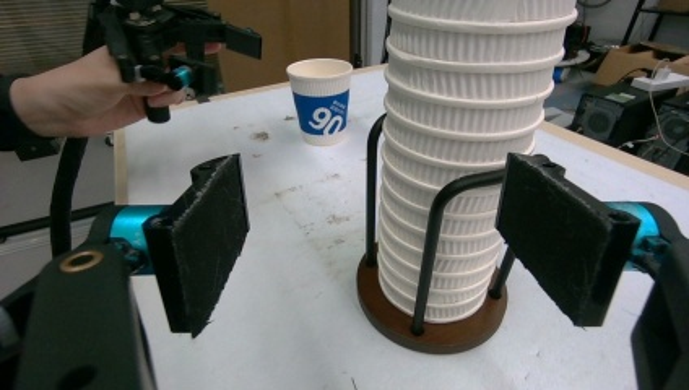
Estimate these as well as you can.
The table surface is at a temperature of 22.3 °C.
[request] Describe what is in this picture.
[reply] Two black gripper jaws frame a tall stack of ribbed white cups in a holder on a white table, with a separate cup and a hand holding another gripper device behind.
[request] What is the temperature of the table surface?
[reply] 22.3 °C
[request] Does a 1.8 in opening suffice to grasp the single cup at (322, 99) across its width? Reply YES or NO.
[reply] NO
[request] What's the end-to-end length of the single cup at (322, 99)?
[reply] My estimate is 4.5 in.
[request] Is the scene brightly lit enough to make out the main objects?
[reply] Yes, they are clearly lit.
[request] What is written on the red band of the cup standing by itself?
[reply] The band is blue, and it reads 90.
